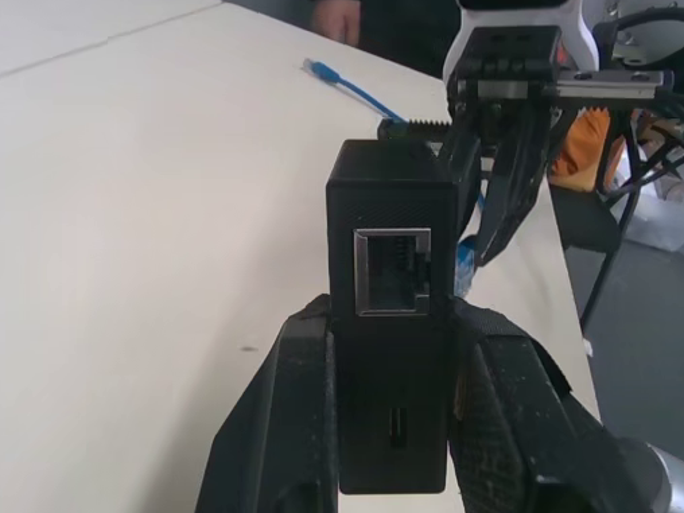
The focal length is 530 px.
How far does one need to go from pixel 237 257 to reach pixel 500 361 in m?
0.199

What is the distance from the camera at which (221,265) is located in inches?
9.78

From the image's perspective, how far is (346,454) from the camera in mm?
90

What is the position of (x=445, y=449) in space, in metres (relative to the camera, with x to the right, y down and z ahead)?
(0.017, 0.032, 0.088)

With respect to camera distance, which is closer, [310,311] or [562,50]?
[310,311]

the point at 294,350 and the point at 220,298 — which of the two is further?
the point at 220,298

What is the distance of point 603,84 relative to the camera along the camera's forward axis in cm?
19.1

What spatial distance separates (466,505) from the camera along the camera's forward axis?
7.6 cm

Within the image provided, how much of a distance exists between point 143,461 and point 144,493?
11 millimetres

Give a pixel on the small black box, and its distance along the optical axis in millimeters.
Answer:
(395, 335), 88 millimeters

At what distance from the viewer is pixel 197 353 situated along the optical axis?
0.205 m

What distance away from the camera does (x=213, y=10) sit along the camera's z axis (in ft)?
1.942

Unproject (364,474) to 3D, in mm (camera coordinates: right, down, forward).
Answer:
(4, 38, 92)

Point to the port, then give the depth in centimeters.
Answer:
[395, 272], 8.6 centimeters

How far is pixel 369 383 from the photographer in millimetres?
88

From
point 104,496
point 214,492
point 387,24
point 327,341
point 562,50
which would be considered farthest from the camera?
point 387,24

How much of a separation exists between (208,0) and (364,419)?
0.635 metres

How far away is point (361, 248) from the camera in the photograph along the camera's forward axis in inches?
3.39
